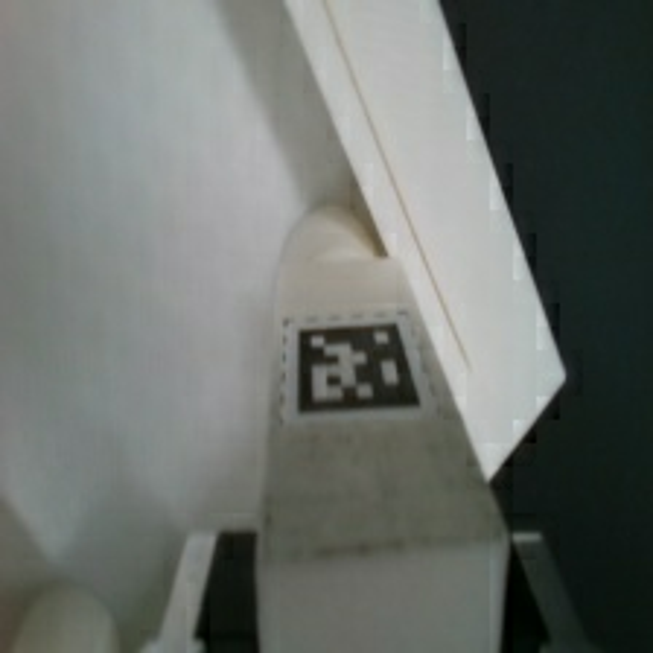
The estimated depth of the surface at (30, 45) from the camera is 12 centimeters.
In this image, the depth of the surface at (68, 307) is roughly 14 centimeters.
The estimated depth of the surface at (48, 316) from the camera is 14 centimeters.
The depth of the surface at (161, 62) is 13 centimeters.
Going straight from the surface at (48, 316) to the surface at (161, 62) covers 6 centimeters.
The depth of the surface at (115, 534) is 15 centimeters.
Taking depth into account, the surface at (68, 307) and the surface at (30, 45) are 4 centimeters apart.
The estimated depth of the surface at (85, 255) from the camera is 14 centimeters.
